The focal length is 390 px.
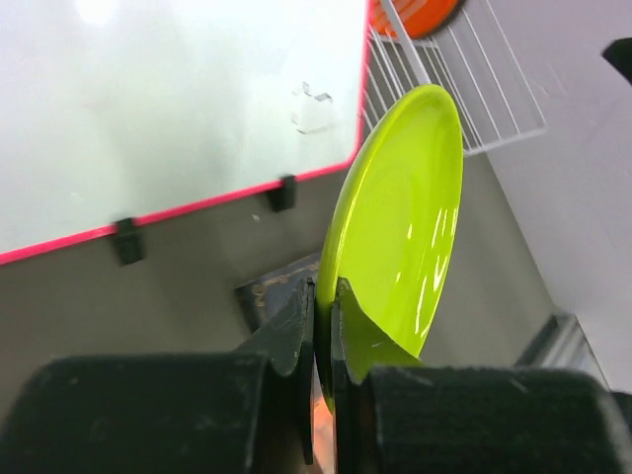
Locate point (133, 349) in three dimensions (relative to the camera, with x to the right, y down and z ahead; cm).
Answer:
(-12.6, 7.5, 25.8)

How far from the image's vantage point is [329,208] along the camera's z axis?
41.0cm

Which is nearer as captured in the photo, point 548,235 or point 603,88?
point 603,88

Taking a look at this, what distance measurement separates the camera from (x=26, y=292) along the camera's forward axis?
9.10 inches

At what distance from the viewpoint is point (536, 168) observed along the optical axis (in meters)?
0.70

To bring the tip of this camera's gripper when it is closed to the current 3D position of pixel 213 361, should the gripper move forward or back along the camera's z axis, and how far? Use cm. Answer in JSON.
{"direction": "back", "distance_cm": 11.5}

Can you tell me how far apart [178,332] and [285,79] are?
0.21 m

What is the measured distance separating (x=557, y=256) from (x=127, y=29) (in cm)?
75.5

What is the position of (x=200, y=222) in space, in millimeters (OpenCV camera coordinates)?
(-98, -12, 315)

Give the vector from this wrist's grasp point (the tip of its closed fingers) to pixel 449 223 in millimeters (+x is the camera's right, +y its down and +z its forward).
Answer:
(74, -27, 75)

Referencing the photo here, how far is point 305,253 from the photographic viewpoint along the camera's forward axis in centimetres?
37.3

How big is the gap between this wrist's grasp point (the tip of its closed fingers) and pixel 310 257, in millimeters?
197

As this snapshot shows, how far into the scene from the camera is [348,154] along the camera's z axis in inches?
15.59

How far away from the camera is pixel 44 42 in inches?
7.58

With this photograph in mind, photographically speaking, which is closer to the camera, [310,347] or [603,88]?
[310,347]

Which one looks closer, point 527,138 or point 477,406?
point 477,406

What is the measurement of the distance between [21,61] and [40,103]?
0.065 ft

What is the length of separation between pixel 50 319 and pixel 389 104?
1.503 ft

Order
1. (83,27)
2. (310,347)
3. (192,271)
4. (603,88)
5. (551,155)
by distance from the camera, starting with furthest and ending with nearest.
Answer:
(551,155), (603,88), (192,271), (83,27), (310,347)

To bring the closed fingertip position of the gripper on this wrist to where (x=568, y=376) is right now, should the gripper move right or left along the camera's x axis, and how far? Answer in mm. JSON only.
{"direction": "right", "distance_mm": 20}

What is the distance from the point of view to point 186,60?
246 millimetres

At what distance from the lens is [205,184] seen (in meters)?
0.29

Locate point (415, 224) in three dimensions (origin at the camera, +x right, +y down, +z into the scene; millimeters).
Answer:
(52, -7, 214)

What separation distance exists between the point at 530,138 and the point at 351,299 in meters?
0.71

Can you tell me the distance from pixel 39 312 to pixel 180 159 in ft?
0.42

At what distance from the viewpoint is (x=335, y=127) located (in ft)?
1.21

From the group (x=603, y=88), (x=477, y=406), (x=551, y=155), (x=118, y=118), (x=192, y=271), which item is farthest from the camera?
(x=551, y=155)
